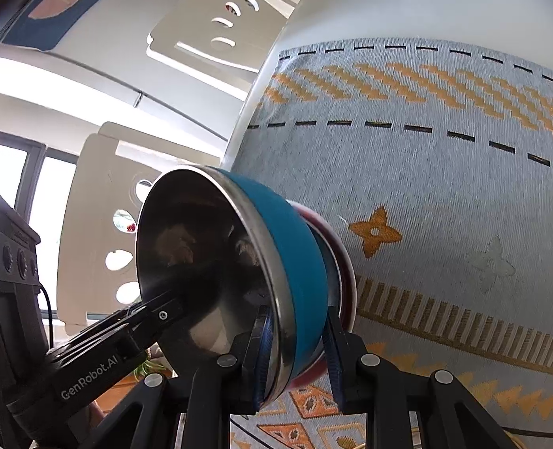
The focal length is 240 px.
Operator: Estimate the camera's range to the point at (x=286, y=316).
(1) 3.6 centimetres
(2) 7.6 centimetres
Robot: (2) 7.6 centimetres
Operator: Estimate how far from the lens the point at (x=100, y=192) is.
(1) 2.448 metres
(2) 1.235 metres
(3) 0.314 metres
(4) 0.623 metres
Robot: (3) 0.314 metres
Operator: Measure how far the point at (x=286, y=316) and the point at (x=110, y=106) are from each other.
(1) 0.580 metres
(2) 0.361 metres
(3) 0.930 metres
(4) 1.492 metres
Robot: (3) 0.930 metres
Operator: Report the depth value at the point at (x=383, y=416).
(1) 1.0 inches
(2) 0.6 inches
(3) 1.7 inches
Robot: (3) 1.7 inches
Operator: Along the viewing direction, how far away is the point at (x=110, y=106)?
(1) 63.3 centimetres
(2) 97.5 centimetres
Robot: (1) 63.3 centimetres
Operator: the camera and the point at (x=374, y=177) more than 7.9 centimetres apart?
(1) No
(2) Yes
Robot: (2) Yes
